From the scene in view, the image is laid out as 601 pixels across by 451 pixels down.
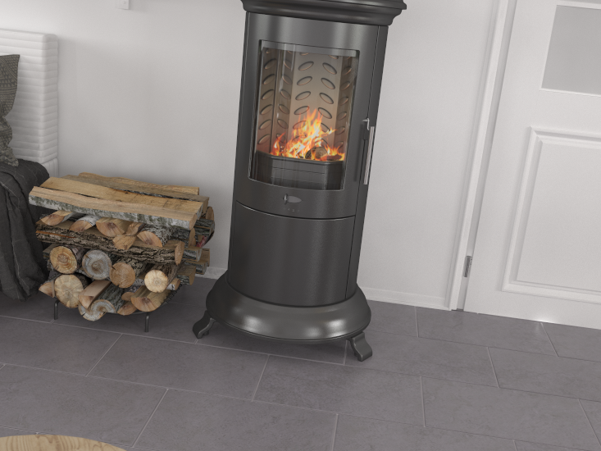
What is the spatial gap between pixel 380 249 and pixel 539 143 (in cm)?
73

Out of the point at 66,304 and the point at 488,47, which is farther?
the point at 488,47

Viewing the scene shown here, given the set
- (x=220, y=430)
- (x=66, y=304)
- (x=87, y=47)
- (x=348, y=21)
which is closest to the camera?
(x=220, y=430)

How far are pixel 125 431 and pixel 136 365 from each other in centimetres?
36

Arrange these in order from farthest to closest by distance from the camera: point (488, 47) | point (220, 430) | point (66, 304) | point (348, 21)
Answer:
point (488, 47) > point (66, 304) > point (348, 21) > point (220, 430)

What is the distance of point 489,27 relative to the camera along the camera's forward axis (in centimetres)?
262

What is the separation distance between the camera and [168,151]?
290 centimetres

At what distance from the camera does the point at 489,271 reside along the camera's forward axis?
288 centimetres

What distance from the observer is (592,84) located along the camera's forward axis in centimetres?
266

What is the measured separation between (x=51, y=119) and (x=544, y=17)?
1.89m

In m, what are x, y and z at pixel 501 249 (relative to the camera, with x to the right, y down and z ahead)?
(0.79, 0.10, 2.85)

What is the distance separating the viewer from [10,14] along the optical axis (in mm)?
2831

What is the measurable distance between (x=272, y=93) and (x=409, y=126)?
2.44ft

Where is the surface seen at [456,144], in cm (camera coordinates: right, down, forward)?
(59, -31, 276)

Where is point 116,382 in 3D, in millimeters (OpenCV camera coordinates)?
(-544, 463, 2156)

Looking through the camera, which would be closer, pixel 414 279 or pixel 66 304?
pixel 66 304

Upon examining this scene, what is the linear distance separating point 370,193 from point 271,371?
0.88m

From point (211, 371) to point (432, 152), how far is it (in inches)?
46.6

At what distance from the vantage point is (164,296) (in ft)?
8.30

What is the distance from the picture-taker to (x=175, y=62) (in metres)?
2.80

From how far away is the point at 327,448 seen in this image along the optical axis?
1931mm

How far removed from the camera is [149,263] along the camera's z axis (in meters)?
2.52

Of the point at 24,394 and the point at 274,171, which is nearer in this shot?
the point at 24,394
